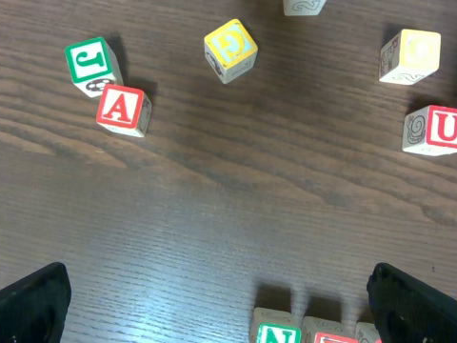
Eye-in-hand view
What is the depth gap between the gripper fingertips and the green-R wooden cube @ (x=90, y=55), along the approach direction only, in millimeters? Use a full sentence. For the fingertips to be even with the green-R wooden cube @ (x=90, y=55), the arm must advance 170 millimeters.
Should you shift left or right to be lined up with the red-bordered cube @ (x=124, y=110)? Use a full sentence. Aligning the TCP with the red-bordered cube @ (x=124, y=110) requires a shift to the left.
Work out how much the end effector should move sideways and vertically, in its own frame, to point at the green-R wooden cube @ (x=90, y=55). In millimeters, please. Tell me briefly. It's 92 millimeters left and 50 millimeters up.
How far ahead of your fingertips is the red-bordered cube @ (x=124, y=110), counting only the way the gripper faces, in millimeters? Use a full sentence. The along-axis distance from the fingertips to the red-bordered cube @ (x=124, y=110) works out to 148 millimeters.
